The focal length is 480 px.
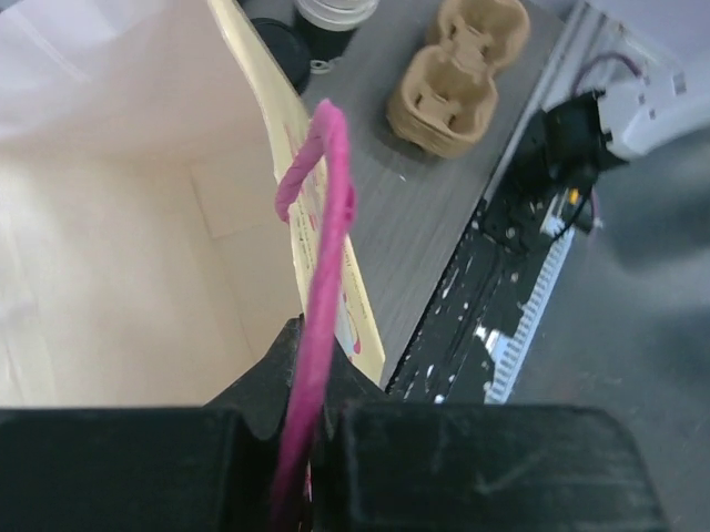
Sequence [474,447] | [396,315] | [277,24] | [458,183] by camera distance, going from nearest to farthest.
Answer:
[474,447] → [277,24] → [396,315] → [458,183]

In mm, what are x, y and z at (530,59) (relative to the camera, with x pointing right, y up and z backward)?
(242, 287, -687)

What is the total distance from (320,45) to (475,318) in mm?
357

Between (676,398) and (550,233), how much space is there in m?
0.256

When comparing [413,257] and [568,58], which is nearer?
[413,257]

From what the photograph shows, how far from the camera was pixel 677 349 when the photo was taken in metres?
0.640

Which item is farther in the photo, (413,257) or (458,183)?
(458,183)

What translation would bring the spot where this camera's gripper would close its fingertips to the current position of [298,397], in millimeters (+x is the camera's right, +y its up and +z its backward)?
(6, -4, 65)

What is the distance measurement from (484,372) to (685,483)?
0.286m

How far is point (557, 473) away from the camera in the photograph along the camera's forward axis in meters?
0.032

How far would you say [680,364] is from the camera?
2.091 feet

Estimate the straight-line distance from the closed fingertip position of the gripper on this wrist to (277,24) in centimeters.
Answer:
40.4

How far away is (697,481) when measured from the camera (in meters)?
0.609

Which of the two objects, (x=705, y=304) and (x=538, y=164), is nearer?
(x=538, y=164)

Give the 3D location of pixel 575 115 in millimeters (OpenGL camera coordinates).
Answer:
(220, 151, -502)

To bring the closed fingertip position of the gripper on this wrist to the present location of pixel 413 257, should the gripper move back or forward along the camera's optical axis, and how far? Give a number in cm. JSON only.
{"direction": "forward", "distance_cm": 42.5}

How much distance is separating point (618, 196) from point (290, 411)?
702 mm

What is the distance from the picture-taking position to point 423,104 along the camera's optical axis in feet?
1.870

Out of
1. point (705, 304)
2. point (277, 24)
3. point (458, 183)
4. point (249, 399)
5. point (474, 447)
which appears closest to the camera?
point (474, 447)

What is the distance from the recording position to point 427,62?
544mm

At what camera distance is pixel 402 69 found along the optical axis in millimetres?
626

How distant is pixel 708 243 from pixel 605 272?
0.176 meters

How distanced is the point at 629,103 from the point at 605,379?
323 mm

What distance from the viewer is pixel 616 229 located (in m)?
0.655

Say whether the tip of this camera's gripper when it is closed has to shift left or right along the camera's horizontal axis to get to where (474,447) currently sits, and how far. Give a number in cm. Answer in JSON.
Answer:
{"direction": "right", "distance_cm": 2.4}

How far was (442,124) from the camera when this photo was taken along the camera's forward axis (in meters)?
0.528

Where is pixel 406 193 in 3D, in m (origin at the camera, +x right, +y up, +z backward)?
(0.061, 0.088, -0.589)
